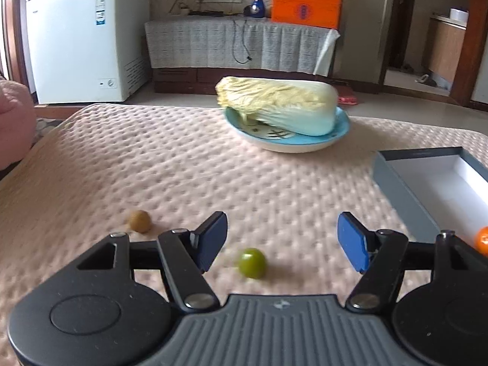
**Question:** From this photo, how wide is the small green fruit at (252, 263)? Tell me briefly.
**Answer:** It's about 2.5 cm across.

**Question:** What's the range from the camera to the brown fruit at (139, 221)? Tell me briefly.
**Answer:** Close to 24.7 cm.

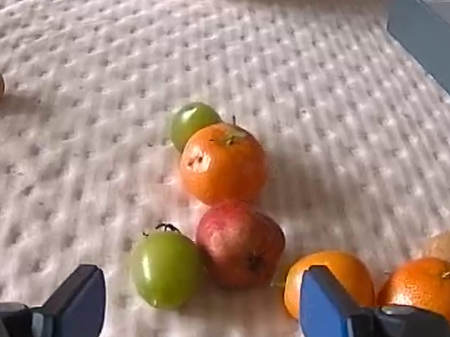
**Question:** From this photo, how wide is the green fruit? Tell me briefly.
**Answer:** It's about 3.0 cm across.

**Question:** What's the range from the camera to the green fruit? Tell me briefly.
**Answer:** Close to 22.5 cm.

